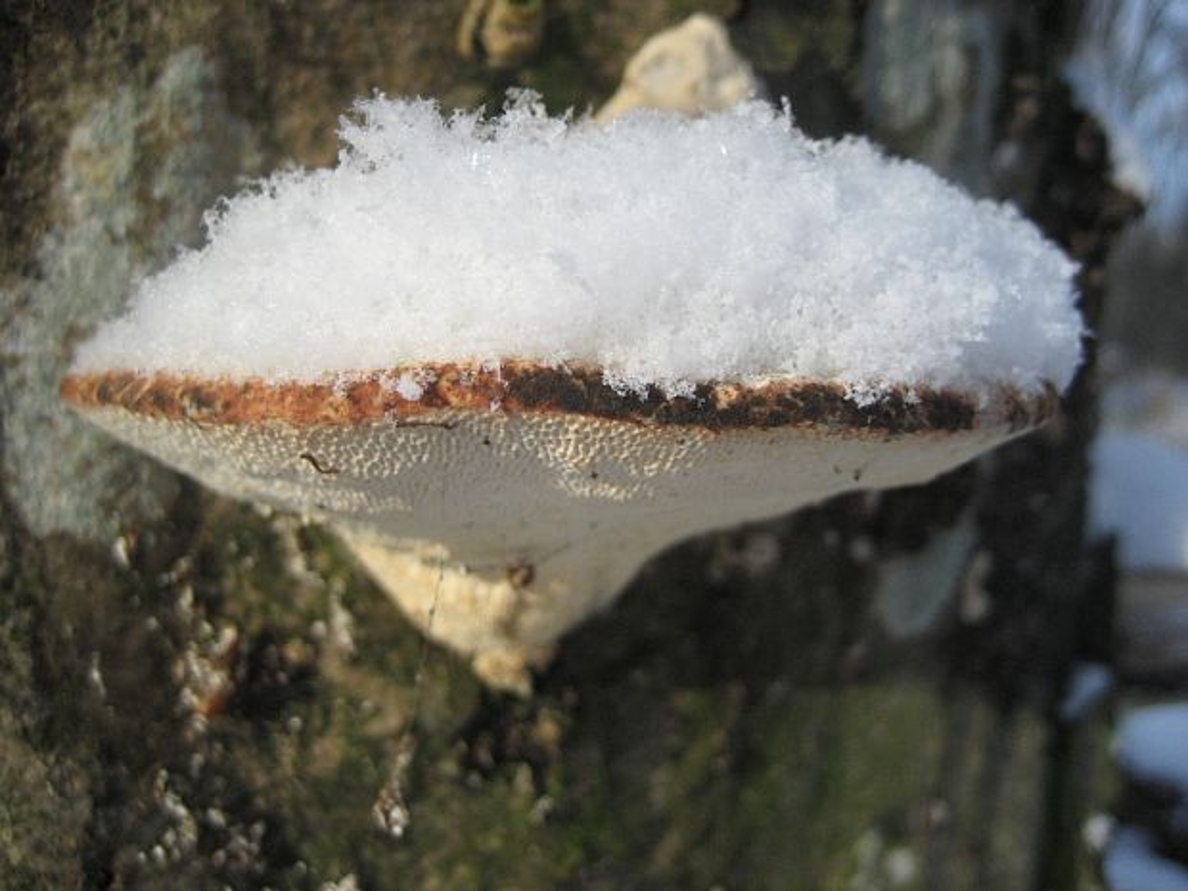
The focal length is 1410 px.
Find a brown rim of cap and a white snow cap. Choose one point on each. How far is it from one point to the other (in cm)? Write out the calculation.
Brown rim of cap: pixel (552, 399), depth ≈ 12.1 cm
White snow cap: pixel (612, 263), depth ≈ 12.8 cm
Gap across the image ≈ 1.4 cm
Depth gap = 12.8 − 12.1 = 0.7 cm
Distance = √(gap across the image² + depth gap²) = √(1.4² + 0.7²) = 1.6 cm
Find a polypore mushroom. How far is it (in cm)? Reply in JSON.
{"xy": [577, 351], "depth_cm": 12.5}
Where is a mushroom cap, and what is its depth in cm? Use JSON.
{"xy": [539, 447], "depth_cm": 12.9}
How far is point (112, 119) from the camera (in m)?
0.173
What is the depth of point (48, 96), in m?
0.171
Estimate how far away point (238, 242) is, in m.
0.148
